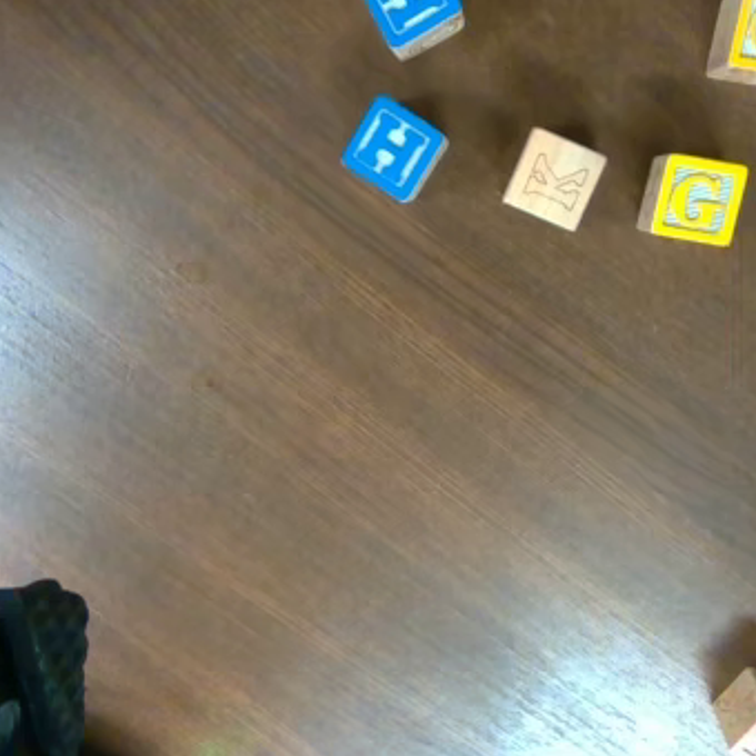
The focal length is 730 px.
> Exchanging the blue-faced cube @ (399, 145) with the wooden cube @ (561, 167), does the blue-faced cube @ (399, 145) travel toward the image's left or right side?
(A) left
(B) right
B
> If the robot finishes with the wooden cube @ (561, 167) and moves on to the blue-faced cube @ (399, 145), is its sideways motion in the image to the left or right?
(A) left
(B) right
A
